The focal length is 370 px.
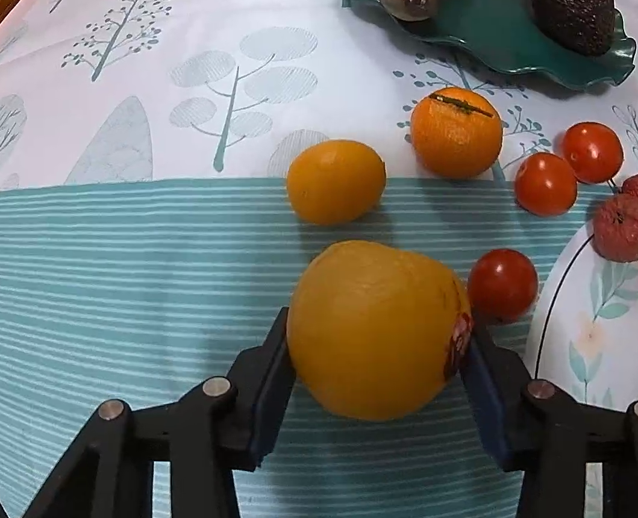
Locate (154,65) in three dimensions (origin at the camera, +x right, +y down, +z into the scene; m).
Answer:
(-0.100, -0.108, 0.179)

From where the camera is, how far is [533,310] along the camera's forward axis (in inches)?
5.17

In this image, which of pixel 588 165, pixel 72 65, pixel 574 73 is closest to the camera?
pixel 588 165

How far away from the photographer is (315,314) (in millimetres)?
94

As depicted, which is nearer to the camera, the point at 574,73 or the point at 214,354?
the point at 214,354

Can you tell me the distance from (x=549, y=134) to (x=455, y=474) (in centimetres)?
17.1

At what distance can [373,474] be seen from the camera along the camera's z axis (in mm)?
114

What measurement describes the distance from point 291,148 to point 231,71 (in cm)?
6.3

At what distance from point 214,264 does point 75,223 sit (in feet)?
0.25

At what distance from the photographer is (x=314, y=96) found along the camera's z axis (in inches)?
6.58

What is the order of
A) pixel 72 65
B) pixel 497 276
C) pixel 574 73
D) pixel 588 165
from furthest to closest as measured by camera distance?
pixel 72 65
pixel 574 73
pixel 588 165
pixel 497 276

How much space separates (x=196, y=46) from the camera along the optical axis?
183mm

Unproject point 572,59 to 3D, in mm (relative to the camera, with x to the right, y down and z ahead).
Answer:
(164, -131, 176)

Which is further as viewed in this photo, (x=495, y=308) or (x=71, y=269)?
(x=71, y=269)

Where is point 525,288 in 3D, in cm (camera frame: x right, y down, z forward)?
(7.0, 1.2, 11.2)

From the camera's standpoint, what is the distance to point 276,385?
3.65 inches

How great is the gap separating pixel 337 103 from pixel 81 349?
6.30 inches

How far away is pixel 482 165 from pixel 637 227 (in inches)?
3.07

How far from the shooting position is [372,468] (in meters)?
0.12

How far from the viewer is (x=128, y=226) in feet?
0.48

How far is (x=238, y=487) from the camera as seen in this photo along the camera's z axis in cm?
11.3

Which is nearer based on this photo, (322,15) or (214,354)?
(214,354)

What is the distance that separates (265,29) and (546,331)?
216 mm
